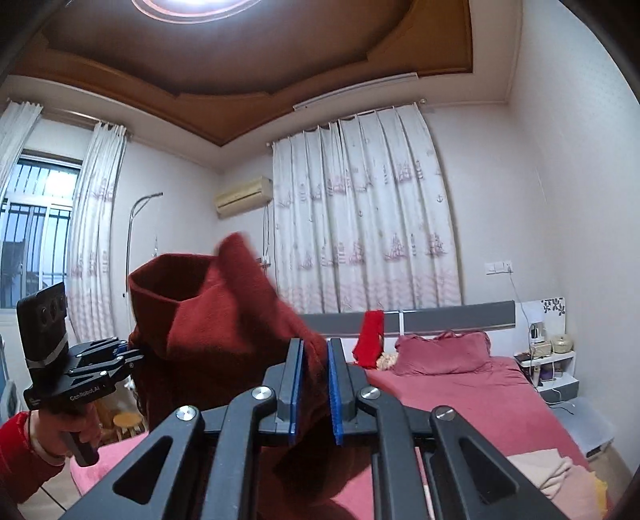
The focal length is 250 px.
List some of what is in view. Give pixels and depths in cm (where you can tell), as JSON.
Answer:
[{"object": "curtains", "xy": [360, 216], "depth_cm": 185.7}, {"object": "open collar", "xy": [168, 280]}, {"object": "bed", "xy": [460, 396], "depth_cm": 93.5}, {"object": "bright red garment", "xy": [370, 338], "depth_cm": 169.7}, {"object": "grey headboard", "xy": [460, 314], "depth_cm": 151.4}]

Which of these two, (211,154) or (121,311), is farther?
(211,154)

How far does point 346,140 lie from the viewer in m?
1.907

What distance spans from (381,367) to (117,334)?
2058mm

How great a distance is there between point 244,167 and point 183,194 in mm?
761

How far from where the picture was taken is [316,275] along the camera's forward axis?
2024 millimetres

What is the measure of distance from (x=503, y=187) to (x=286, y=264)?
1.969 metres

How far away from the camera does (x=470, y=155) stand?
4.836 feet

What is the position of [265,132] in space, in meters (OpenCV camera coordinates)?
(-0.497, -1.450, 2.112)

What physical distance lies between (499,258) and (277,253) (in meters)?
1.871

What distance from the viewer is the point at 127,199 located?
165.0 centimetres

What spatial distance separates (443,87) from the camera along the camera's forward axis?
138.9cm

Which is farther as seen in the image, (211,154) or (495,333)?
(211,154)

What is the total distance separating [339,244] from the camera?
6.349 feet

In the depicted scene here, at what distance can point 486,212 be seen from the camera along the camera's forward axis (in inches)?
56.78

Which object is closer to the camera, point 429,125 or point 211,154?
point 429,125

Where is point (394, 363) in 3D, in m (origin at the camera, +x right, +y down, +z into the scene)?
(0.536, 0.581, 1.507)

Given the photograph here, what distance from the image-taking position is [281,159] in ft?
7.226
